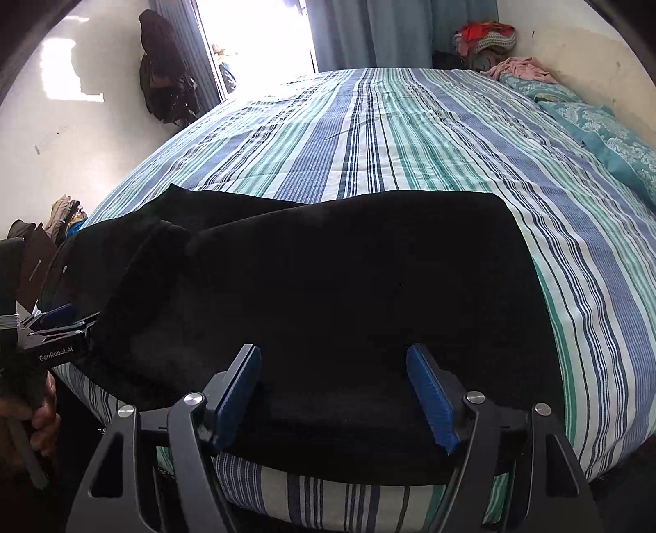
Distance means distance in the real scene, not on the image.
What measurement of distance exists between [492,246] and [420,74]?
132.2 cm

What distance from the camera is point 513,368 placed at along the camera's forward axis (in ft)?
0.32

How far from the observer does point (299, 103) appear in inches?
24.26

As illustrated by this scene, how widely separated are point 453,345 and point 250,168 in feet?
1.12

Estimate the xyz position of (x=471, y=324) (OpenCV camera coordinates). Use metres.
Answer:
(0.074, 0.022, 0.117)

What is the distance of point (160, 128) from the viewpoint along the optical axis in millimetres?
1748

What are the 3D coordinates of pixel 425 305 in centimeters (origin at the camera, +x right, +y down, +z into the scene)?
(5.0, 1.3, 12.8)

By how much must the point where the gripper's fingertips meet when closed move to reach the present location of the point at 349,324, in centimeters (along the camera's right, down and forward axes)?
(0.9, -1.4, 0.2)

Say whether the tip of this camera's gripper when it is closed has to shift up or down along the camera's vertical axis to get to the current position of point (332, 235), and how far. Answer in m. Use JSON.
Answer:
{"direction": "up", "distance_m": 0.065}

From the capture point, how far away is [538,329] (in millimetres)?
105

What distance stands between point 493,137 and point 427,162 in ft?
0.78

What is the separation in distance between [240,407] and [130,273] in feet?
0.51

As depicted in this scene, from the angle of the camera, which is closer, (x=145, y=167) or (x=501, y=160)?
(x=501, y=160)

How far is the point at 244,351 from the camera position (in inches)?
4.00

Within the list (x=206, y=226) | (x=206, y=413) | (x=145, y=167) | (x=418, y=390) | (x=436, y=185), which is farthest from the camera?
(x=145, y=167)

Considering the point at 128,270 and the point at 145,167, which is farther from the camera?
the point at 145,167

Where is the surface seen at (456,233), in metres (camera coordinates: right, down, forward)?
(0.077, -0.030, 0.140)

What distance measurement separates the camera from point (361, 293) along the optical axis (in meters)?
0.14

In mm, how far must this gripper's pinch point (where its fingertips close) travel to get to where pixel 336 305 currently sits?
25

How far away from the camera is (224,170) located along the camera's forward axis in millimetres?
346

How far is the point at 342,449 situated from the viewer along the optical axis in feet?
0.31

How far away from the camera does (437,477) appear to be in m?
0.08

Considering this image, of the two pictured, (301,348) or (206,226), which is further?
(206,226)

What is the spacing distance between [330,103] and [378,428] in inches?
28.67

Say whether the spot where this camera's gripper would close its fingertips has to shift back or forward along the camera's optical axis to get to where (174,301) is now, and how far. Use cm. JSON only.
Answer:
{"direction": "forward", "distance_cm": 3.1}

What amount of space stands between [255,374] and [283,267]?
0.07 metres

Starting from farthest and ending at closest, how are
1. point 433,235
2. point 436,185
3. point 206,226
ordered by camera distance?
1. point 436,185
2. point 206,226
3. point 433,235
